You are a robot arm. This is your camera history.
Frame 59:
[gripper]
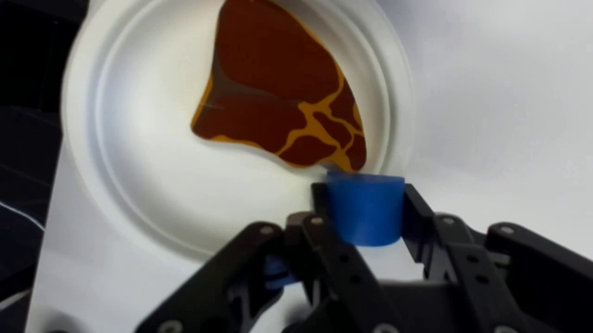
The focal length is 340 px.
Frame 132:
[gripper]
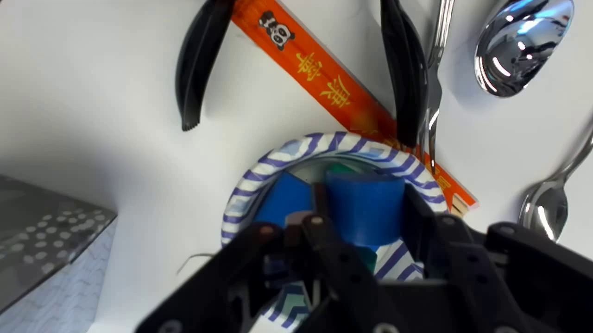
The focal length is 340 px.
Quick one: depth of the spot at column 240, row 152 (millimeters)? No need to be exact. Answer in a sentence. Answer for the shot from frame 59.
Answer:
It's about 173 mm away.
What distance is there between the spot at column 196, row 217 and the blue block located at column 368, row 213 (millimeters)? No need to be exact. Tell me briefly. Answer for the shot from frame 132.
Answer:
Looks like 148 mm.
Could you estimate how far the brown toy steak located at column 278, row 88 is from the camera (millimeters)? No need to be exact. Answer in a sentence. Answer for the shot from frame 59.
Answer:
The depth is 163 mm.
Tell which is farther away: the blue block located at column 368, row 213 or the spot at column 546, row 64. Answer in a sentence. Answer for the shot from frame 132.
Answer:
The more distant is the spot at column 546, row 64.
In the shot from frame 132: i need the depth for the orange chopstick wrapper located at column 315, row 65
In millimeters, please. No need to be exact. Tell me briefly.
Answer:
219 mm from the camera.
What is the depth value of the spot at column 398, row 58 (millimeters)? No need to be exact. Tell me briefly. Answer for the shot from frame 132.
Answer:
205 mm, roughly.
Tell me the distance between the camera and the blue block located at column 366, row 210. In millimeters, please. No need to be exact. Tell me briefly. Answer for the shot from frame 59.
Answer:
Close to 145 mm.
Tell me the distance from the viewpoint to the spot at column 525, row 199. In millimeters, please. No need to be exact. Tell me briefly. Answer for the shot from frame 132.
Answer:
245 mm or so.
